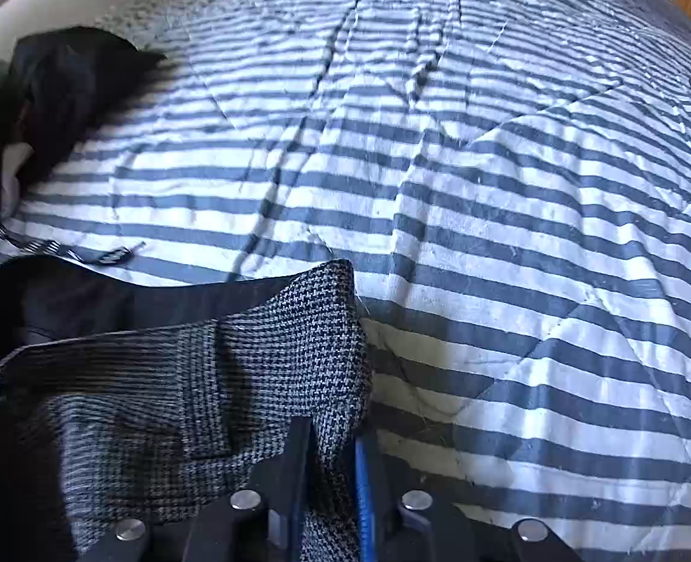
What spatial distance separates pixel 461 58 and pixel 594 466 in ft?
0.90

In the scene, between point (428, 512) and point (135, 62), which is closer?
point (428, 512)

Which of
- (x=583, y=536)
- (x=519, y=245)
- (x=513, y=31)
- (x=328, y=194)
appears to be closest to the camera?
(x=583, y=536)

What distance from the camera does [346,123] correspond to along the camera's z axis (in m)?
0.21

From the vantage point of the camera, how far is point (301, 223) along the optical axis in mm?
183

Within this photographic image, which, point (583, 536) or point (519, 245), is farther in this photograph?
point (519, 245)

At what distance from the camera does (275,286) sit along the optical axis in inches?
6.26

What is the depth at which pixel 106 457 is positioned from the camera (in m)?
0.11

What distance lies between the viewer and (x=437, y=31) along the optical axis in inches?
10.47

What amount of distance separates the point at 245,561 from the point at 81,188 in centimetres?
28.9

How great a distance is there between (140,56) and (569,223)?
0.38 meters

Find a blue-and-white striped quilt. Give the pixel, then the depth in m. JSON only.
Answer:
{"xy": [541, 249], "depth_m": 0.162}

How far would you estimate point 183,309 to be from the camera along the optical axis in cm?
16.6

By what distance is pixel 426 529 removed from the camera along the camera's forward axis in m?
0.06

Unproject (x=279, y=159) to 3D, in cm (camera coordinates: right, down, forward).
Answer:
(-3.7, -7.1, 20.6)

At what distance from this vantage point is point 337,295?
0.407ft

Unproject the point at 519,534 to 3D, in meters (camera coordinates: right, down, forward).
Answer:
(0.038, 0.051, 0.059)

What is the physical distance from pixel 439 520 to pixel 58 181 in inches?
13.89
